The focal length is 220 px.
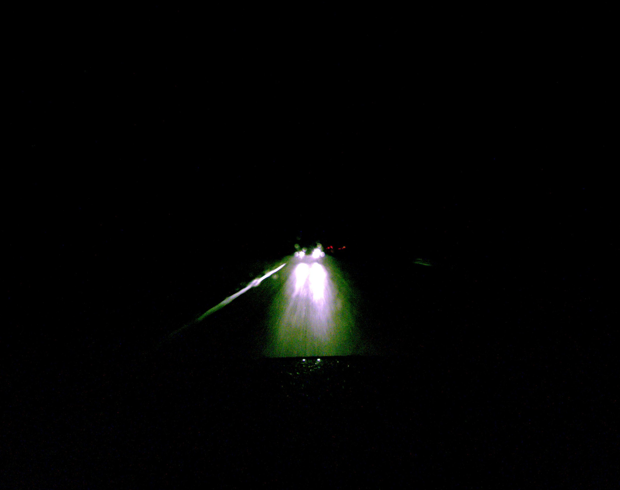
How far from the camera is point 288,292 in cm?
795

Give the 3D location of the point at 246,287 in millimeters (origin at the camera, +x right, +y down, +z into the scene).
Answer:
(-2532, 1578, 8510)

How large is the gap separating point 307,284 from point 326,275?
2.92 meters

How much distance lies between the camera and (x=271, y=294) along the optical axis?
7.85 meters

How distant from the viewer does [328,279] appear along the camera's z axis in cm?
1078

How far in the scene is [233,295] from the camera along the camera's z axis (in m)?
7.07

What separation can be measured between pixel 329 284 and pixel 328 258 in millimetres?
18467

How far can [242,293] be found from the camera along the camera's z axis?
765cm

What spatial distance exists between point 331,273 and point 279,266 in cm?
529

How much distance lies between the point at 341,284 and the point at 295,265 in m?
9.50

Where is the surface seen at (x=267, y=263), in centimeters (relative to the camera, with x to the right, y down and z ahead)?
(-364, 132, 1824)

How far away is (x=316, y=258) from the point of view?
24261 mm

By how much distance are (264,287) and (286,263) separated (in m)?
11.1

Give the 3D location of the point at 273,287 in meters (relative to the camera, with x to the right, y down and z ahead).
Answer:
(-1.57, 1.65, 9.07)

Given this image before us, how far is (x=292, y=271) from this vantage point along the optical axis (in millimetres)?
14671

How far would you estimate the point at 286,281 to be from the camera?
34.8ft

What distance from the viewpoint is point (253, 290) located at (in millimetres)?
8680
